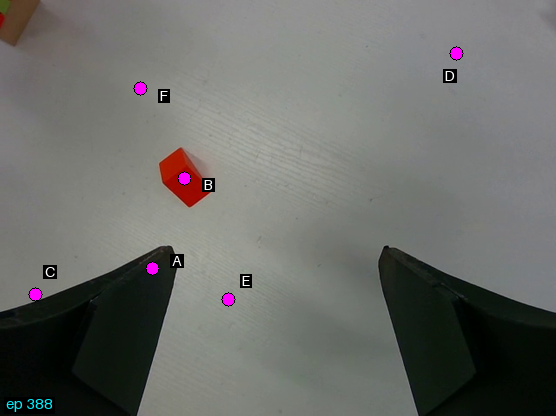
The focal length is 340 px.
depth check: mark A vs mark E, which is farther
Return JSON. {"value": "mark E"}
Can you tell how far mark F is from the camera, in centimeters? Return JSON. {"value_cm": 30.2}
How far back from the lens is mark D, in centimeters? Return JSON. {"value_cm": 27.6}
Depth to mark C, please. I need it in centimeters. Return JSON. {"value_cm": 31.1}
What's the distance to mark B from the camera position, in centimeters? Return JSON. {"value_cm": 27.8}
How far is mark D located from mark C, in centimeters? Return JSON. {"value_cm": 42.3}
